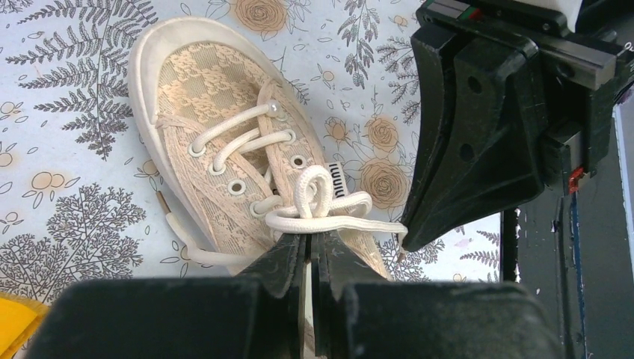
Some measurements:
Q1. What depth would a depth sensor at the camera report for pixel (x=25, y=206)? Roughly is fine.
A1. Roughly 186 mm.

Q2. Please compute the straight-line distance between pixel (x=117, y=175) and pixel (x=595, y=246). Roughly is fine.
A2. Around 386 mm.

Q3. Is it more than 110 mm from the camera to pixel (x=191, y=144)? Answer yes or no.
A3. Yes.

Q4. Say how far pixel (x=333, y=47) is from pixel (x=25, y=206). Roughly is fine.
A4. Looks like 240 mm.

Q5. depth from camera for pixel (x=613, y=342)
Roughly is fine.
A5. Close to 259 mm.

